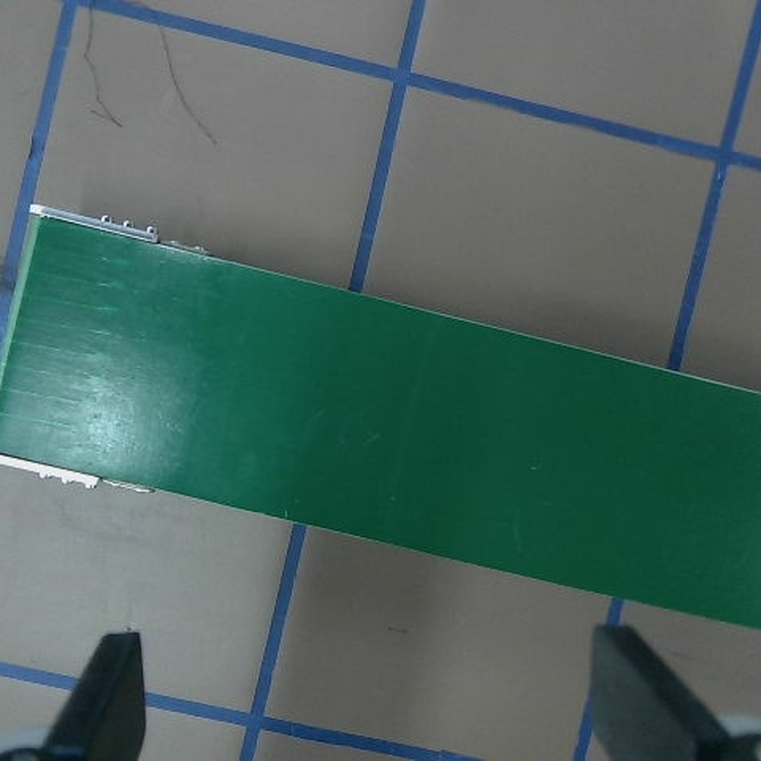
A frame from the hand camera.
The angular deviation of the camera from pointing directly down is 8 degrees.
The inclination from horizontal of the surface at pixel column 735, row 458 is 1 degree.
